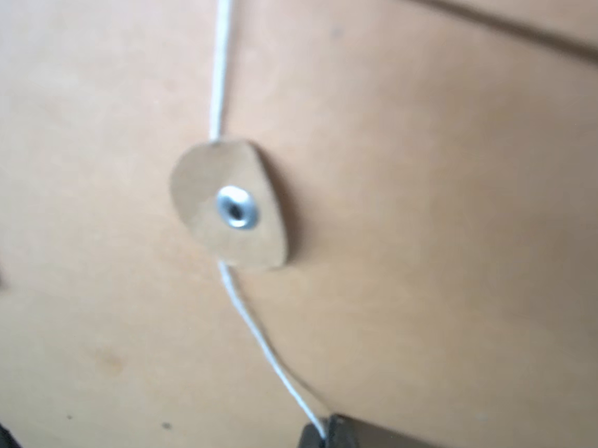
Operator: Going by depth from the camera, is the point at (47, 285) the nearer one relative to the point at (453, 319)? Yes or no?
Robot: no
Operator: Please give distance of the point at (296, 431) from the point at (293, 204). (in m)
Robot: approx. 0.066 m
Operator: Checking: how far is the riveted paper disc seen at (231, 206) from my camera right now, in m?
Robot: approx. 0.063 m
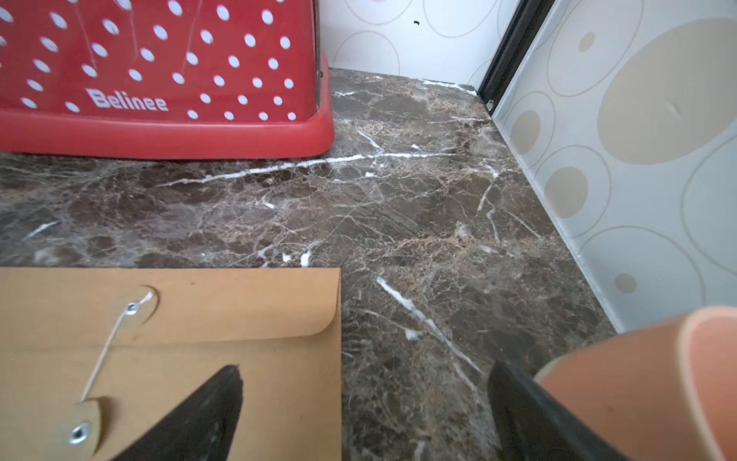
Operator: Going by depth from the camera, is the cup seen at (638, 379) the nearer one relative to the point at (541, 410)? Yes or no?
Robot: no
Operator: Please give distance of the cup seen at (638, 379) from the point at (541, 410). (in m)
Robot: approx. 0.053 m
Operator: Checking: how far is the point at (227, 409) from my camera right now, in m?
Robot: approx. 0.086 m
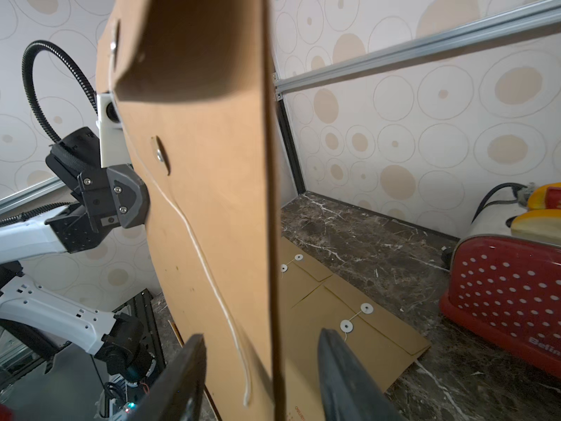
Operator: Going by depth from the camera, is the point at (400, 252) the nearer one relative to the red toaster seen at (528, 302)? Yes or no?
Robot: no
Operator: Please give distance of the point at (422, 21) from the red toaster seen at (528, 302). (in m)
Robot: approx. 0.492 m
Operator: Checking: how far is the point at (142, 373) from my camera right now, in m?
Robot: approx. 0.508 m
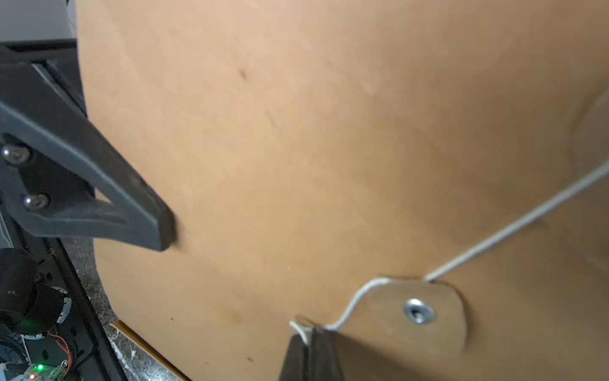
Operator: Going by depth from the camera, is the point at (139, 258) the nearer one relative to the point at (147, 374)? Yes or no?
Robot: yes
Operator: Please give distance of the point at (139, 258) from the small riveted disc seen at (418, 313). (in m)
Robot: approx. 0.120 m
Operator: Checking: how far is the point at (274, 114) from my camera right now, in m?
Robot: approx. 0.063 m
